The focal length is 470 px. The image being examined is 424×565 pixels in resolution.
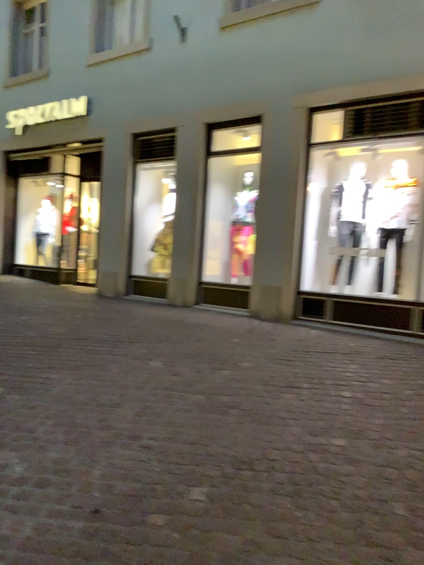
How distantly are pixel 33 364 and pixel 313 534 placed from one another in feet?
8.89

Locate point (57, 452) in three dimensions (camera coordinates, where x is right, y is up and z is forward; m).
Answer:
(-0.83, -0.95, 2.53)

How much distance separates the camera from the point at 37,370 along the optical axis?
372 centimetres

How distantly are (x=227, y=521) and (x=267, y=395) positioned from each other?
1.44 meters

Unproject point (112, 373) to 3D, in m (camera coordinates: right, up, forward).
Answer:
(-0.79, -0.78, 3.76)

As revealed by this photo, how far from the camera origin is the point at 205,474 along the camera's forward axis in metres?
2.36

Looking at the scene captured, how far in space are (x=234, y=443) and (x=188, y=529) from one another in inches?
30.6

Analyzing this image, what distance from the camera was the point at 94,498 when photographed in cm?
213

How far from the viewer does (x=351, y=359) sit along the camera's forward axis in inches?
167

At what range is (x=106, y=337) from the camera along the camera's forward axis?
4734mm

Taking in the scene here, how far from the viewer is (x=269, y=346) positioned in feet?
15.2

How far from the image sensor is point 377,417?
121 inches

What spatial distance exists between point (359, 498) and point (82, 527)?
4.14 feet

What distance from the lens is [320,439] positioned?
277 cm

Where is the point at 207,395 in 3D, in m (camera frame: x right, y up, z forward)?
(-0.03, -0.86, 3.38)

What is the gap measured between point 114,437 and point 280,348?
7.27 feet

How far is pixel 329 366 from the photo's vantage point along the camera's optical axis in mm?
4039
